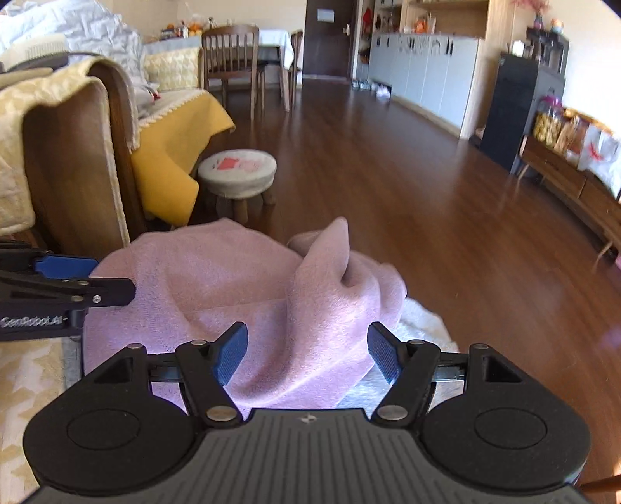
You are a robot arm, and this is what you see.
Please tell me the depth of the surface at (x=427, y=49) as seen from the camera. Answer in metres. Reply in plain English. From where the picture was taken, the surface at (x=427, y=49) is about 2.174 m away.
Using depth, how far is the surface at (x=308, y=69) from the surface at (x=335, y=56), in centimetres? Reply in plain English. From the surface at (x=308, y=69) to the surface at (x=335, y=56) it is 50.2 cm.
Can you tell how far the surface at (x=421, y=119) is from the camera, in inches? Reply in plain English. Along the camera's viewing axis, the surface at (x=421, y=119) is 93.6 in out.
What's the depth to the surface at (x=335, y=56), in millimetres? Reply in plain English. In this image, the depth of the surface at (x=335, y=56) is roughly 3851 mm.
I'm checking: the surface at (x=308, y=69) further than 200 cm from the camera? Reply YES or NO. YES.
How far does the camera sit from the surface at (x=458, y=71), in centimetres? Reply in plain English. In camera coordinates, the surface at (x=458, y=71) has a depth of 185.2 cm.
